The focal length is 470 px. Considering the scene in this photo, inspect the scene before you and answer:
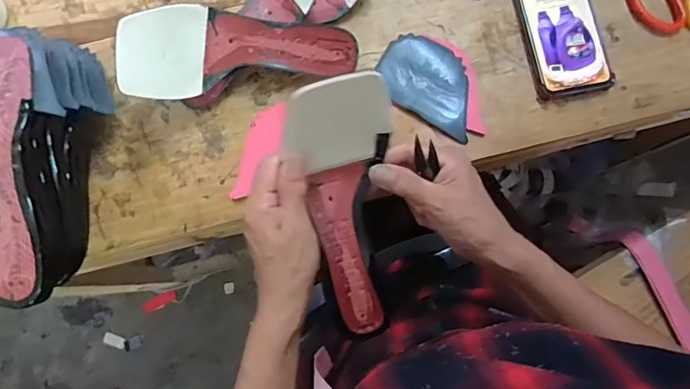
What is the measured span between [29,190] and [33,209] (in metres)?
0.02

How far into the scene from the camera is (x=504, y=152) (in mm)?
495

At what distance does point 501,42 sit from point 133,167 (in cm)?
42.2

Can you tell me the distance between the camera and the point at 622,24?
0.52 metres

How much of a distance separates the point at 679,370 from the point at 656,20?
410 millimetres

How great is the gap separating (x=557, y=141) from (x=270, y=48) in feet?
1.05

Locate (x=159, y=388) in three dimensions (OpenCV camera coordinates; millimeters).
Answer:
(-436, 456, 1102)

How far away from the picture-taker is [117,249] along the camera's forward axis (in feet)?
1.59

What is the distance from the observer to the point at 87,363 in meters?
1.12

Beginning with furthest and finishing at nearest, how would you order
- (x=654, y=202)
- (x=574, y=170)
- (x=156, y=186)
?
(x=574, y=170)
(x=654, y=202)
(x=156, y=186)

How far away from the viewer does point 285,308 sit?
0.36 m

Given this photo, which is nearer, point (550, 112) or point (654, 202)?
point (550, 112)

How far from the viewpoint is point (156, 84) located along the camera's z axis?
17.32 inches

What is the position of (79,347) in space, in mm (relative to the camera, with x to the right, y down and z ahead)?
(-635, 366, 1123)

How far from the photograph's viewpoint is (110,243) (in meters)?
0.48

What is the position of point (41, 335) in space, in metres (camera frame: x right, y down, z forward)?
(-0.725, 0.336, 1.120)

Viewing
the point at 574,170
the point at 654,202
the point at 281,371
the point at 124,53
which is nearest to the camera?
the point at 281,371

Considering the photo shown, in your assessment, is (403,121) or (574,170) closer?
(403,121)

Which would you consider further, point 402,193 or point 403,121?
point 403,121

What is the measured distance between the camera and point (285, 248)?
14.10 inches

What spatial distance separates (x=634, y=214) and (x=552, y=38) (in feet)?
1.33

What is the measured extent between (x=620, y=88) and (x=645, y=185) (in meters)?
0.71

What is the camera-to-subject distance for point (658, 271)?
0.66m
